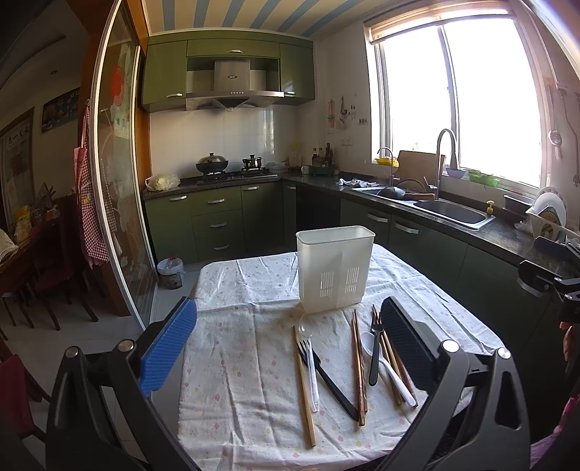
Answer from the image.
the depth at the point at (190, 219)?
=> 182.3 centimetres
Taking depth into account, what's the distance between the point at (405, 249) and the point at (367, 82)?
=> 148.6 centimetres
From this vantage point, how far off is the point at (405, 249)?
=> 89.7 centimetres
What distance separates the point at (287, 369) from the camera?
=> 30.6 centimetres
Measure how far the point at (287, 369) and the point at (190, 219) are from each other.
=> 177.8 centimetres
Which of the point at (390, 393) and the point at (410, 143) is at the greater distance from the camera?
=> the point at (410, 143)
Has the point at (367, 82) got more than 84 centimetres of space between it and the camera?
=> yes
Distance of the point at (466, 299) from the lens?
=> 61.7 centimetres
